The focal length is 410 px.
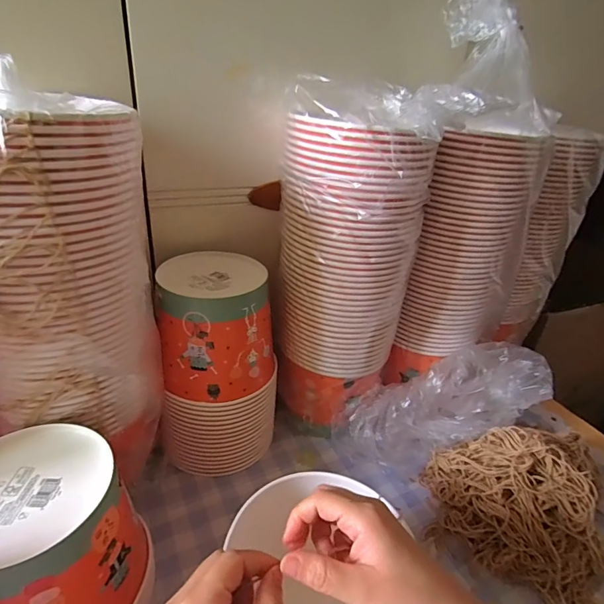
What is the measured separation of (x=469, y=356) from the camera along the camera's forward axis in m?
0.545

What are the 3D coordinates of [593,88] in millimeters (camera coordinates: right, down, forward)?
(633, -464, 882)

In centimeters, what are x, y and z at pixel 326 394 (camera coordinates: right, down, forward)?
(3.4, 12.8, 56.4)

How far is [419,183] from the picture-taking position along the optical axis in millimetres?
419

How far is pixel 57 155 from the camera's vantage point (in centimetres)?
28.9

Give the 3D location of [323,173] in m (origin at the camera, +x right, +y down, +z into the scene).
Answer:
(0.022, -0.134, 0.423)

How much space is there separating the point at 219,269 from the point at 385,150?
24.4cm

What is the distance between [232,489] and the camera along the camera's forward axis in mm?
530

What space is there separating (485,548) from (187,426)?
392mm

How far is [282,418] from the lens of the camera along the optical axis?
624mm

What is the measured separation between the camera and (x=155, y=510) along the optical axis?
1.613 ft

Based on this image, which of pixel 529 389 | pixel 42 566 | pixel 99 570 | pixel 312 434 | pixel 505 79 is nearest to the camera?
pixel 42 566

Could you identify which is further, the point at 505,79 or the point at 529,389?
the point at 529,389

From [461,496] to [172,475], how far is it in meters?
0.371

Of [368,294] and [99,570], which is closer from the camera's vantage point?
[99,570]

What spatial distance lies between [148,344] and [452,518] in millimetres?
415

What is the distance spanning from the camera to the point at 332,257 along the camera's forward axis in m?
0.456

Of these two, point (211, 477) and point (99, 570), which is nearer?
point (99, 570)

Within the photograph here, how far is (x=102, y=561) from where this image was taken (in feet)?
1.062

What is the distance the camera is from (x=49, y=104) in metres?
0.321

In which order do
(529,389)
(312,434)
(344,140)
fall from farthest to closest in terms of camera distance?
(312,434) → (529,389) → (344,140)

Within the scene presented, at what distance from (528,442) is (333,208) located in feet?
1.273

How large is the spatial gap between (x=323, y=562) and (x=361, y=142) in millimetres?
346
